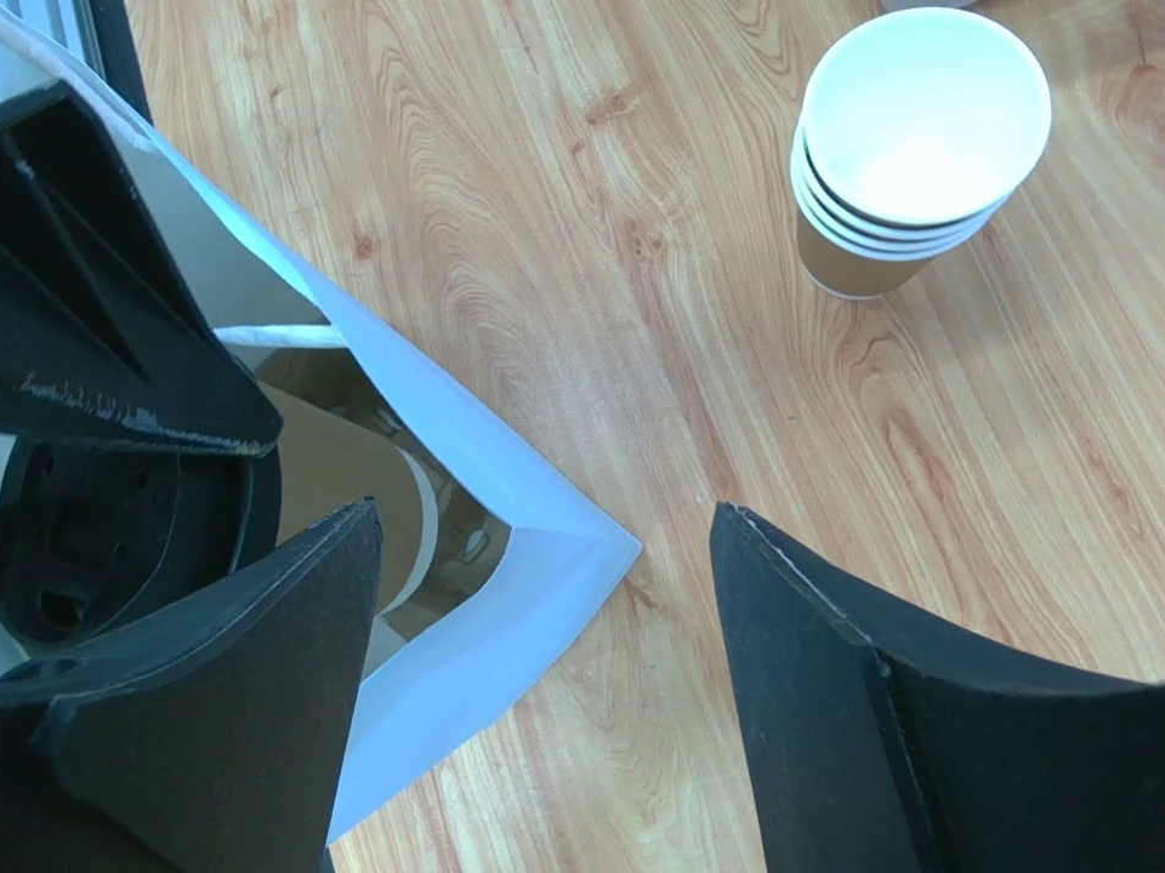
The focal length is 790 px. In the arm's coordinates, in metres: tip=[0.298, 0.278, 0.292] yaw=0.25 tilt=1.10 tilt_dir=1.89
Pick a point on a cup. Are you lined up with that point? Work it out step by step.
Cup: pixel (925, 123)
Where the gripper would land if lowered vertically: (614, 572)
Gap right in the picture ≈ 0.128 m
Gap up in the picture ≈ 0.162 m
Picture right, in the arm's axes = (cos(yaw), sin(yaw)) = (cos(0.25), sin(0.25)) = (0.969, 0.247)
Picture up, in the arm's axes = (-sin(yaw), cos(yaw)) = (-0.247, 0.969)
Move = gap right × picture right + gap up × picture up = 0.128 × (0.969, 0.247) + 0.162 × (-0.247, 0.969) = (0.084, 0.189) m
Goal = tip + move = (0.298, 0.278) + (0.084, 0.189) = (0.382, 0.467) m
Distance to move = √(0.084² + 0.189²) = 0.207 m
Lined up (within 0.02 m)? 0.207 ≥ 0.02, so no
